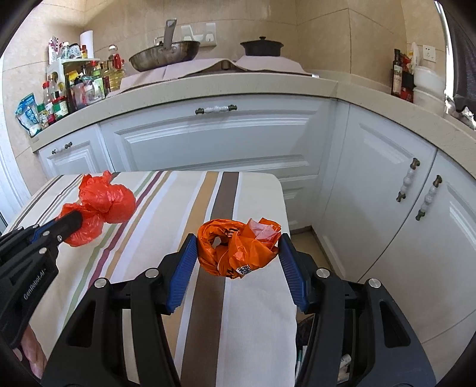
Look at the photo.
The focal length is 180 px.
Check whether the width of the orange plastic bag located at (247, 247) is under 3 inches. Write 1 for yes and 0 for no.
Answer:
1
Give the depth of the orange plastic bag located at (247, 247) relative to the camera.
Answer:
About 108 millimeters from the camera.
